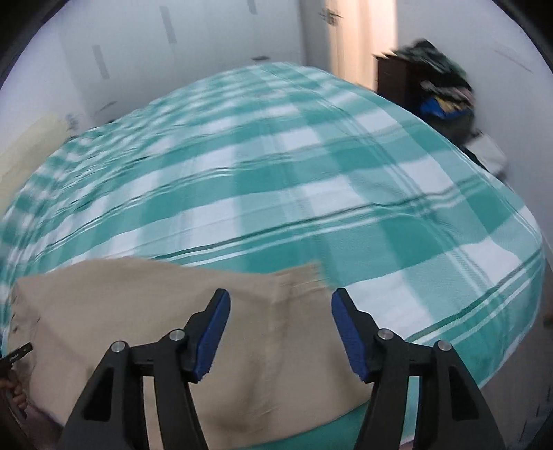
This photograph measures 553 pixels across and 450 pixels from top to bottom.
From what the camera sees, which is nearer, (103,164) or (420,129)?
(420,129)

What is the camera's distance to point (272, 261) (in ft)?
0.729

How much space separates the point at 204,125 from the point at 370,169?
43.6 cm

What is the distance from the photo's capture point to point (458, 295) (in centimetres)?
14.9

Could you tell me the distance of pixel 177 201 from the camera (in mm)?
314

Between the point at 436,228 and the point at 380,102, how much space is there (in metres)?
0.362

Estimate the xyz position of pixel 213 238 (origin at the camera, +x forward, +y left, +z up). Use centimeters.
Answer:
(25.5, 8.2, 0.0)

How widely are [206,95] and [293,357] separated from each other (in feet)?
3.166

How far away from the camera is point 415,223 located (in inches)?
8.46

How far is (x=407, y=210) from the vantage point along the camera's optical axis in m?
0.229

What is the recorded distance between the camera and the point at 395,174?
0.881 ft

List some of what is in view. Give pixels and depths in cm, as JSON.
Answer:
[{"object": "bedspread", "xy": [310, 173], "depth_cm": 30.2}, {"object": "pants", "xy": [166, 311], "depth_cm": 19.6}, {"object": "frayed leg hem", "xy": [308, 277], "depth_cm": 20.0}]

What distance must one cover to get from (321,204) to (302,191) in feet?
0.117

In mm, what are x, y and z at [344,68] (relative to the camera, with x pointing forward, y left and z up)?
(1782, -742, 1935)

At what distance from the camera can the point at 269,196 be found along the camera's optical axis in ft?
0.934

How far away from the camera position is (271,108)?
0.474 metres

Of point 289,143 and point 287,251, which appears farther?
point 289,143

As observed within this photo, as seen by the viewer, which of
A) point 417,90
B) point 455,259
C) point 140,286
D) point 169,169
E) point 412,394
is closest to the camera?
point 412,394
